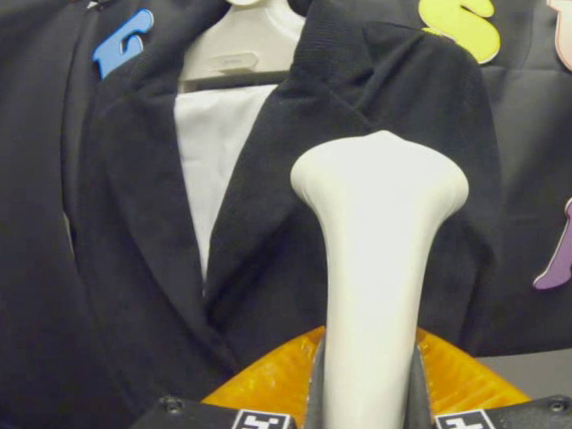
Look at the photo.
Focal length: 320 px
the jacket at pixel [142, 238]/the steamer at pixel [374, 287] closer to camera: the steamer
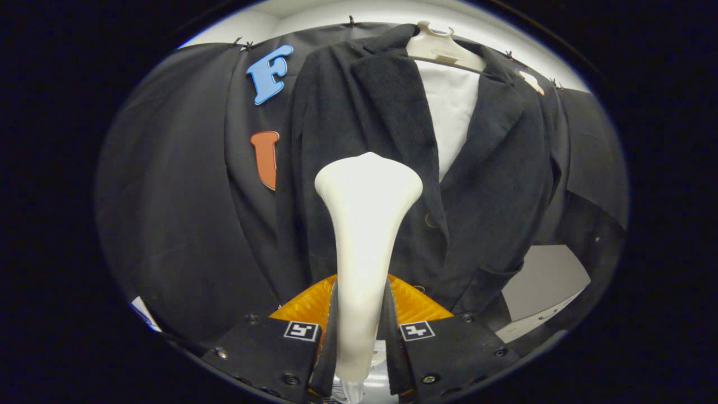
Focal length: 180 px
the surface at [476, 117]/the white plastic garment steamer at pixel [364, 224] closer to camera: the white plastic garment steamer at pixel [364, 224]
